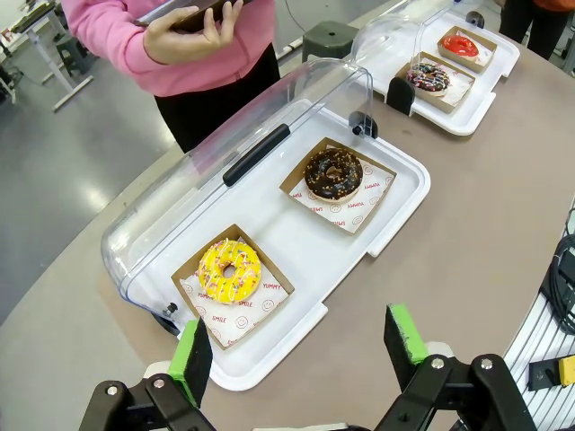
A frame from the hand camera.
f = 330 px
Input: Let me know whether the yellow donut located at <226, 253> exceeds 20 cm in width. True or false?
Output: false
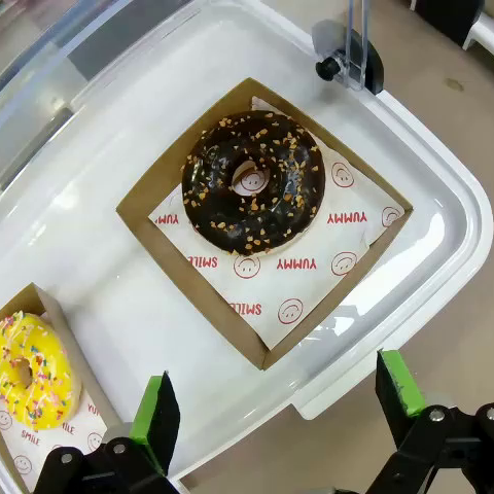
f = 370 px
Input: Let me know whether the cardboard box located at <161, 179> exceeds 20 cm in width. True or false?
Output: false
